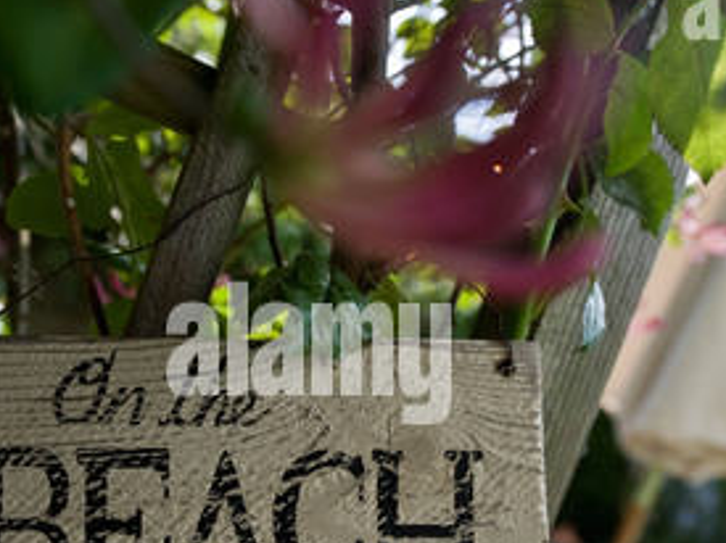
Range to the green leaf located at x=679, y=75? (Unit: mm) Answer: 459
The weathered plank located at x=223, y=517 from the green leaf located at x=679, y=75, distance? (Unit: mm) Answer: 201
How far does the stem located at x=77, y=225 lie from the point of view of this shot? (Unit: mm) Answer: 531
